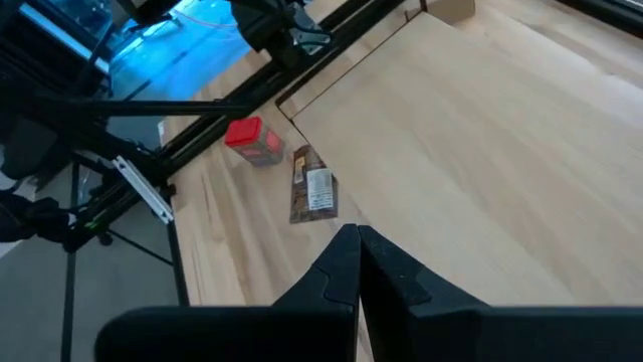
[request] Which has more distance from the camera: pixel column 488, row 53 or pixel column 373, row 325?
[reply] pixel column 488, row 53
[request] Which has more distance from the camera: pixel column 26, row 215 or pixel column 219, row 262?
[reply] pixel column 26, row 215
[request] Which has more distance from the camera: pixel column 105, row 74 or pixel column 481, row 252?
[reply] pixel column 105, row 74
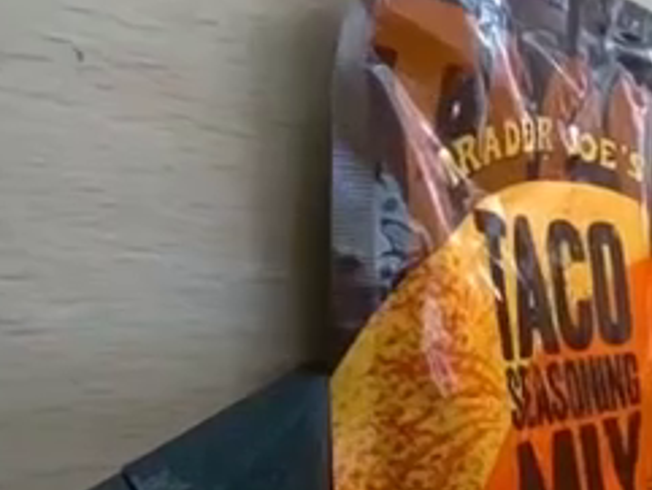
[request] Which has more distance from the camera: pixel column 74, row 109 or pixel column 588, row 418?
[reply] pixel column 588, row 418
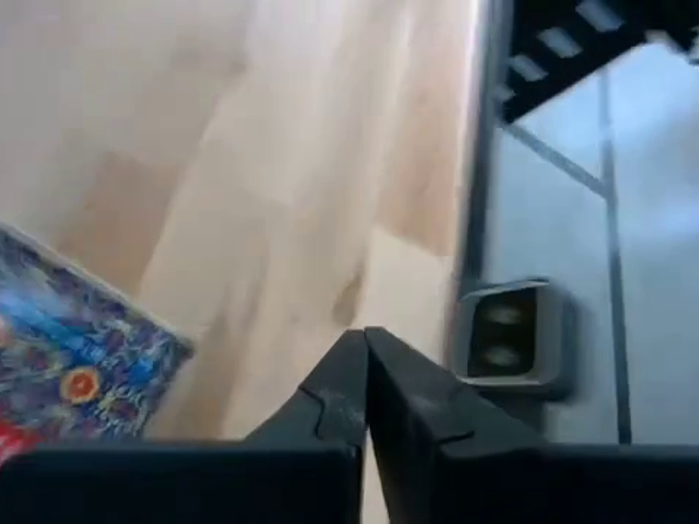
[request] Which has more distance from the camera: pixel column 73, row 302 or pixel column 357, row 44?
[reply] pixel column 357, row 44
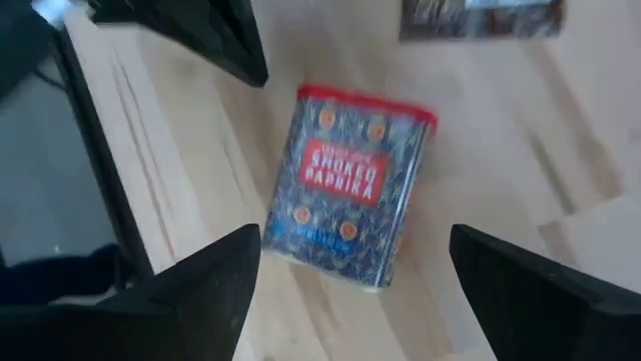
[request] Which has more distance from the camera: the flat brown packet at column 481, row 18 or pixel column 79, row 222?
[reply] pixel column 79, row 222
